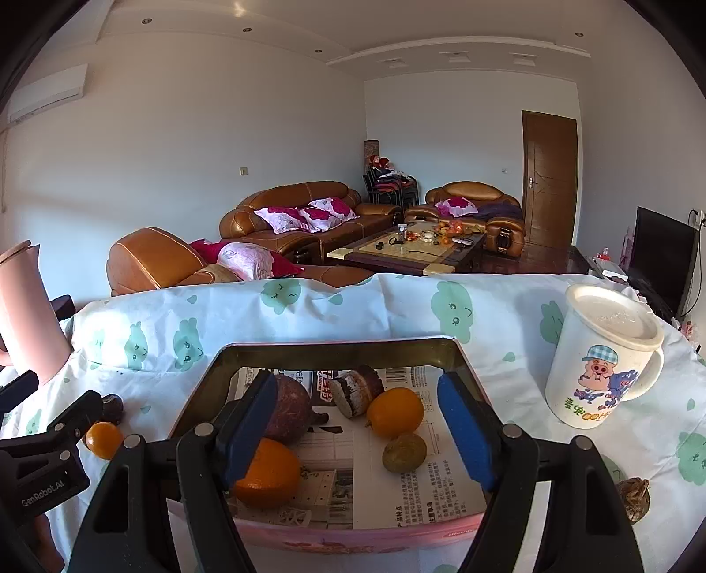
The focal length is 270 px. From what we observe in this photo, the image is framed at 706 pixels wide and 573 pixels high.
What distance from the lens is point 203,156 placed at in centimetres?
201.0

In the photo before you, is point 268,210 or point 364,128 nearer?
point 268,210

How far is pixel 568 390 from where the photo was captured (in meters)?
0.156

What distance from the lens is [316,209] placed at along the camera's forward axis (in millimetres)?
2689

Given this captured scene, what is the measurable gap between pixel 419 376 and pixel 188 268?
45.26 inches

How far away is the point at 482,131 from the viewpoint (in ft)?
10.340

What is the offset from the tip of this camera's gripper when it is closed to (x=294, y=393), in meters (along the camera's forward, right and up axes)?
(0.038, -0.041, -0.022)

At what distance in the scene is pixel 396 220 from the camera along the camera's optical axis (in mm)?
3451

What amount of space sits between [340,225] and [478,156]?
2.536 meters

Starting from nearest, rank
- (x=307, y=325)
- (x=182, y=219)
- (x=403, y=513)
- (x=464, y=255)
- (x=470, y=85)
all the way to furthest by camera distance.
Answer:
(x=403, y=513) < (x=307, y=325) < (x=464, y=255) < (x=182, y=219) < (x=470, y=85)

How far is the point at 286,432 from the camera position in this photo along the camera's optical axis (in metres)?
0.155

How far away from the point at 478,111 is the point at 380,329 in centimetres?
443.4

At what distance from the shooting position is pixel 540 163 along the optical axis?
2.932 meters

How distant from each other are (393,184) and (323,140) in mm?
1208

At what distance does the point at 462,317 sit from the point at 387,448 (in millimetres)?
151

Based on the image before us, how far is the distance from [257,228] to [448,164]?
306.9 centimetres

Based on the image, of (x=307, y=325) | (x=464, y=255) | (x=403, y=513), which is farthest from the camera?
(x=464, y=255)

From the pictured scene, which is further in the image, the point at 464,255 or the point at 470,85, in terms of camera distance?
the point at 470,85

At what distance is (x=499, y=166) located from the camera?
3.268 m

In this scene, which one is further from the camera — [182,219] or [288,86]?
[288,86]

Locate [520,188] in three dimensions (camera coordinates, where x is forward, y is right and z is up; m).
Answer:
(3.241, 2.464, 1.722)

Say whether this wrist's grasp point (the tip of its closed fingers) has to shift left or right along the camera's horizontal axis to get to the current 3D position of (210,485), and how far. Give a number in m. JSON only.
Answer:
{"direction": "left", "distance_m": 0.037}

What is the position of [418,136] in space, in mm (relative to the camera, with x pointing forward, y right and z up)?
(3668, 994, 2678)

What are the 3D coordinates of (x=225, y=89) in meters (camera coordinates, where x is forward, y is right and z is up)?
(1.897, -1.346, 2.212)

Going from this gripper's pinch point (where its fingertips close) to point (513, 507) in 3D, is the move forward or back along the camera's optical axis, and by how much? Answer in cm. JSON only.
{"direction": "back", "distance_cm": 8.8}

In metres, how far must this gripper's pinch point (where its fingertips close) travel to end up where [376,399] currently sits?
0.062

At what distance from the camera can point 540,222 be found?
3306 millimetres
